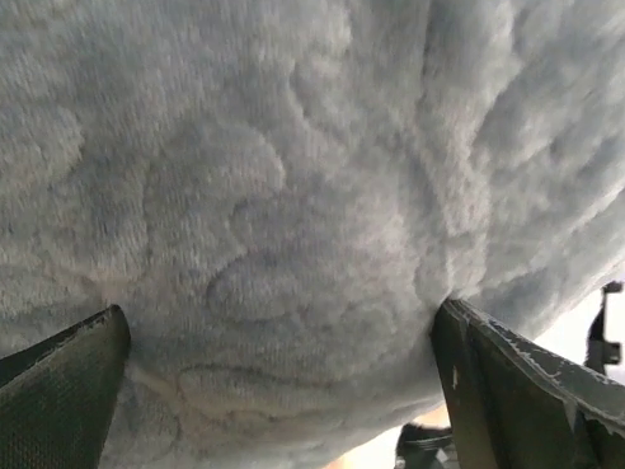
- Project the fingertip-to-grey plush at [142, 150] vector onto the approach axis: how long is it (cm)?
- Approx. 1 cm.
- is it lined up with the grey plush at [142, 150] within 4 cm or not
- No.
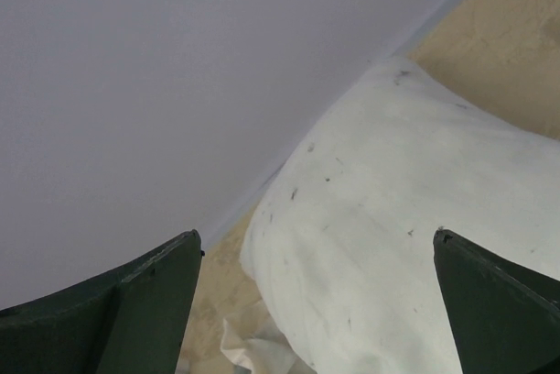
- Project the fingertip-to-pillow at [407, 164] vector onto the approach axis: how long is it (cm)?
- Approx. 16 cm.
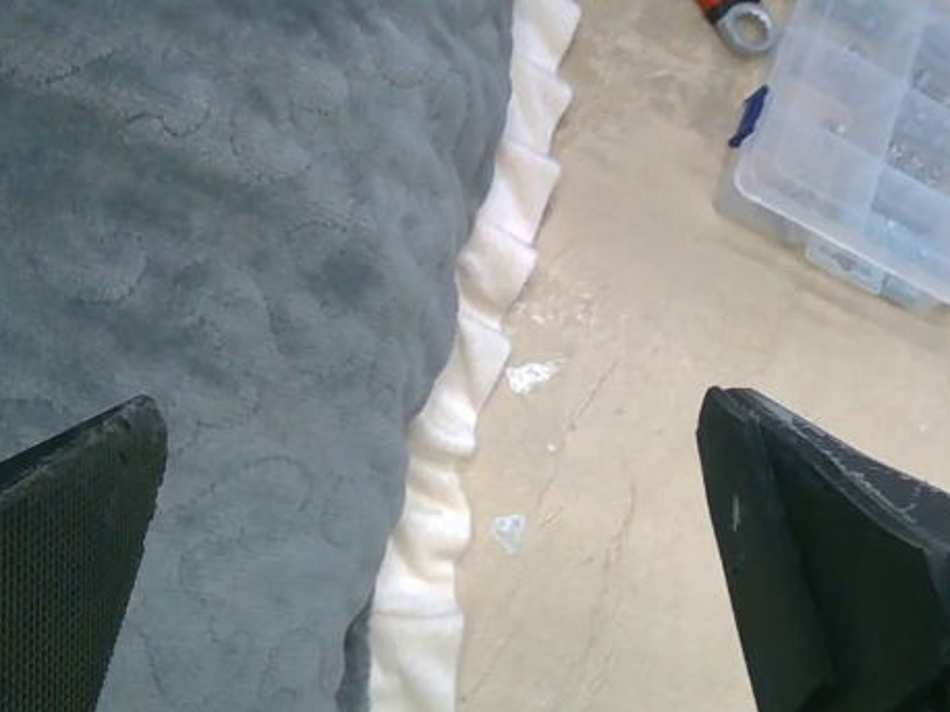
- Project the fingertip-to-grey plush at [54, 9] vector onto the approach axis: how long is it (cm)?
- Approx. 13 cm.
